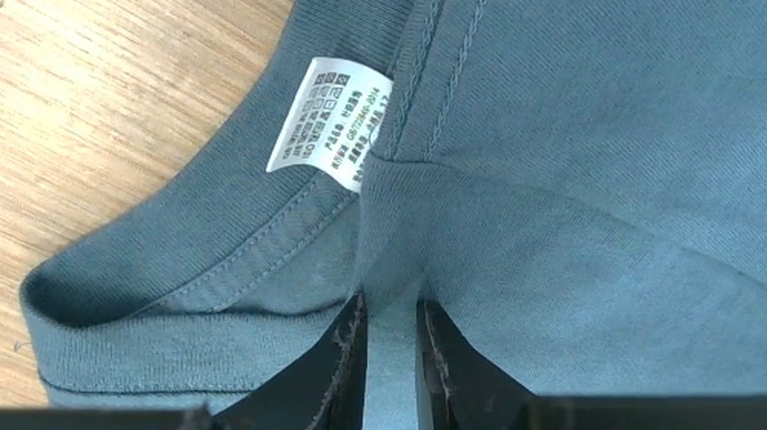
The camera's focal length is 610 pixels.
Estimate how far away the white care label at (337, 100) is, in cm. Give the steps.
Actual size ≈ 2.4 cm
Endpoints: (316, 167), (350, 62)
Size in pixels = √((350 - 316)² + (167 - 62)²) = 110 px
Depth = focal length × actual size / size in pixels = 610 × 2.4 / 110 = 13.3 cm
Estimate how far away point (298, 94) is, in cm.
12.7
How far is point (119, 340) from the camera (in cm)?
14.4
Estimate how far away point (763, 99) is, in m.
0.13
